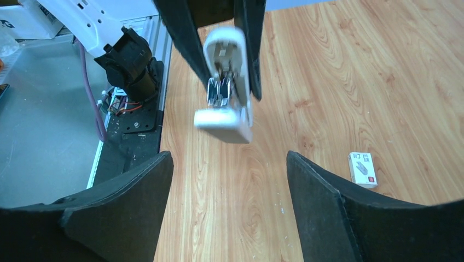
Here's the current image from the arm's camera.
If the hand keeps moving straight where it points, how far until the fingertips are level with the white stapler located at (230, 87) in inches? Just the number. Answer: 1.6
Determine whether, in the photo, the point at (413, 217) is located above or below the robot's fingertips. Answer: below
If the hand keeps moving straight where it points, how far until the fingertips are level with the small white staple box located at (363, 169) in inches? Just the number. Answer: 4.0
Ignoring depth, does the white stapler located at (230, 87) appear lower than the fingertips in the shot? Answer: no
